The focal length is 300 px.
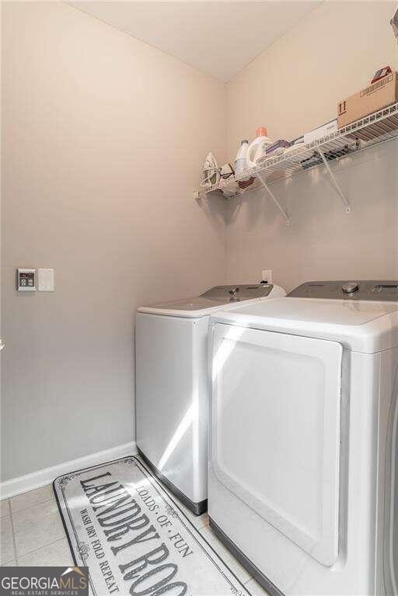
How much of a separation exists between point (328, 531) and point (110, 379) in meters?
1.45

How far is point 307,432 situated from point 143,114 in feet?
7.08

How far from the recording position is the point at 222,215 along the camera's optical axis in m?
2.53

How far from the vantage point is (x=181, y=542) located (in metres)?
1.29

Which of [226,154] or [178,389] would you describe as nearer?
[178,389]

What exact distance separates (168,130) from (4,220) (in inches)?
50.7

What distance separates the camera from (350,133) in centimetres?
137

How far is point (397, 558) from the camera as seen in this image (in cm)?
91

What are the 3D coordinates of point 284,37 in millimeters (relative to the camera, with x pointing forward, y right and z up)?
(2006, 560, 1716)

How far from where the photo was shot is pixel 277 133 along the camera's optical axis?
6.76 ft

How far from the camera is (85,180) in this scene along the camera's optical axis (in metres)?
1.86

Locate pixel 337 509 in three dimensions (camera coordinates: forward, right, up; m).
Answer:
(0.82, 0.37, -0.57)

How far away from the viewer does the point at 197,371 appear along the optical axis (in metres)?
1.39

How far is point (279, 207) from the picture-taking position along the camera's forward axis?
199 centimetres

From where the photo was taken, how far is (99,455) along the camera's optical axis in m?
1.90

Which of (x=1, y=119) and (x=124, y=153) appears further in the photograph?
(x=124, y=153)

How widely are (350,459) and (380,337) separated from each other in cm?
33

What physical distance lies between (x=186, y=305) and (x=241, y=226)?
1.01 meters

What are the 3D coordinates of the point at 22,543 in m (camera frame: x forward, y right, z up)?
(1.30, -0.75, -1.05)

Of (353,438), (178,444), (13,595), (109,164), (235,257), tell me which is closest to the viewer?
(353,438)

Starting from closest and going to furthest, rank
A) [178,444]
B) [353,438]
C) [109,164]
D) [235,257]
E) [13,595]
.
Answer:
[353,438] < [13,595] < [178,444] < [109,164] < [235,257]

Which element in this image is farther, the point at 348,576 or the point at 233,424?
the point at 233,424

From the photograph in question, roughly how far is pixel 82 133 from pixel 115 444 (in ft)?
6.41
